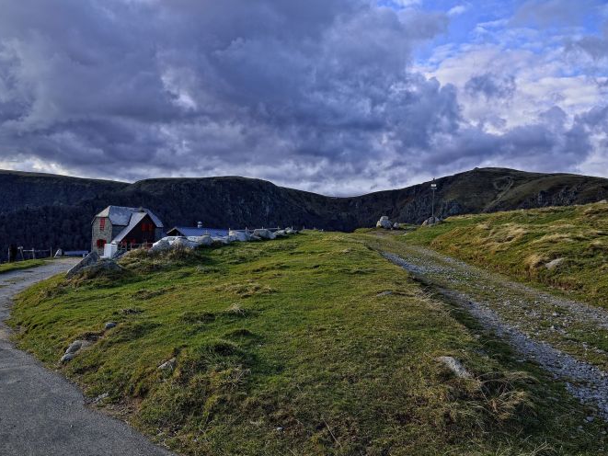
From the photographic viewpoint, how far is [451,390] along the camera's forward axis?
9.66 metres

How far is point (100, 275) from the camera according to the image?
100 feet

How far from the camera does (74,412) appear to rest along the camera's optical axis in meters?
10.9

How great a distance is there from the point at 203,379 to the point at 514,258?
26.2m

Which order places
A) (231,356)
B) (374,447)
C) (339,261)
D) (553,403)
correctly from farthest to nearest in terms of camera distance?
1. (339,261)
2. (231,356)
3. (553,403)
4. (374,447)

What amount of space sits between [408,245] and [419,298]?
3401cm

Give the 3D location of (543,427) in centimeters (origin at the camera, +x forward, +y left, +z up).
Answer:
(889, -496, -415)

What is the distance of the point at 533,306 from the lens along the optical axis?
63.5ft

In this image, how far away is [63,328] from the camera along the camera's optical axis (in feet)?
62.5

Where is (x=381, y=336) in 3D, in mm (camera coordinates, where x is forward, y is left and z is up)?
(13114, -2379, -3368)

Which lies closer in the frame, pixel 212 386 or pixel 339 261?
pixel 212 386

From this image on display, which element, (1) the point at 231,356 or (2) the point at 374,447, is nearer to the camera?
(2) the point at 374,447

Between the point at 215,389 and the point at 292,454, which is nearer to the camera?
the point at 292,454

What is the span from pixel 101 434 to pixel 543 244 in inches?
1213

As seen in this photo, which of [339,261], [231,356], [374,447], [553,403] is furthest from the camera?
[339,261]

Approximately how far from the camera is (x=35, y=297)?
28957 millimetres

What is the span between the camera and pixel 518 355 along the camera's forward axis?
42.9 ft

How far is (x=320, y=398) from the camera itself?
983 centimetres

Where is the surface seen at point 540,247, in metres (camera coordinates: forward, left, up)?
(30.17, -16.63, -1.40)

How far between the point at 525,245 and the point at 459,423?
27859 millimetres

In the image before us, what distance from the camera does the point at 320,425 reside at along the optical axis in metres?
9.04

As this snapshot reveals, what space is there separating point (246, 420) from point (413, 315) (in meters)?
7.78

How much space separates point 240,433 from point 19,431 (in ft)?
17.5
